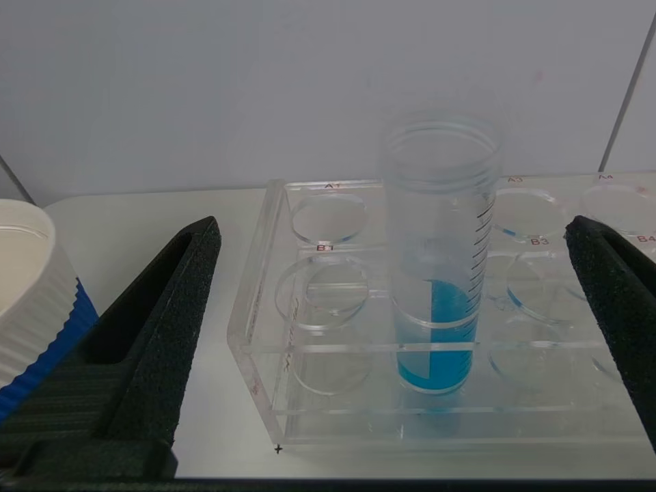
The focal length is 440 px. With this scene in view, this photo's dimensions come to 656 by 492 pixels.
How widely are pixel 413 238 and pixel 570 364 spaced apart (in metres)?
0.113

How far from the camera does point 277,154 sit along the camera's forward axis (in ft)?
0.979

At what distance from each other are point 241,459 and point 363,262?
100 mm

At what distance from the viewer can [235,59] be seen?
25.5 centimetres

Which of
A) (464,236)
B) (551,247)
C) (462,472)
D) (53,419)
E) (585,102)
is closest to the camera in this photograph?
(53,419)

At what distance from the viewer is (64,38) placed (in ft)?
0.839

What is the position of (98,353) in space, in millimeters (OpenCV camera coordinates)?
(-40, 19, 80)

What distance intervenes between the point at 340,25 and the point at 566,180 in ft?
0.524

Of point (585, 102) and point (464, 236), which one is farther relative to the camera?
point (585, 102)

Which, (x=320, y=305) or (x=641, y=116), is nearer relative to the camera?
(x=320, y=305)

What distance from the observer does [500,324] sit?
0.178 metres

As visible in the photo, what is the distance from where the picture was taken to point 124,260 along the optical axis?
28.4cm

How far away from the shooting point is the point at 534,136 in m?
0.270

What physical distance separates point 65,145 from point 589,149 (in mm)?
347

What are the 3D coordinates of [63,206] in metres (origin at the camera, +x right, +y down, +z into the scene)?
(-0.189, -0.028, 0.327)

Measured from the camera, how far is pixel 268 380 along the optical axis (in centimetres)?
19.2

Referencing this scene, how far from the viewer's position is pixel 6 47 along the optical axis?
262 mm

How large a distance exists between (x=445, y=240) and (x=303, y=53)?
6.89 inches

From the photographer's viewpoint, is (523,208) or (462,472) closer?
(462,472)

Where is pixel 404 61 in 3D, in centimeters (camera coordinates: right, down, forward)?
(4.4, -10.5, 24.7)

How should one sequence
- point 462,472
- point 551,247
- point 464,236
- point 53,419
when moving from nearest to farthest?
1. point 53,419
2. point 464,236
3. point 462,472
4. point 551,247

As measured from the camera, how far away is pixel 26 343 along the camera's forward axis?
143 millimetres

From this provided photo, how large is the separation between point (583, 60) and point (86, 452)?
0.282 meters
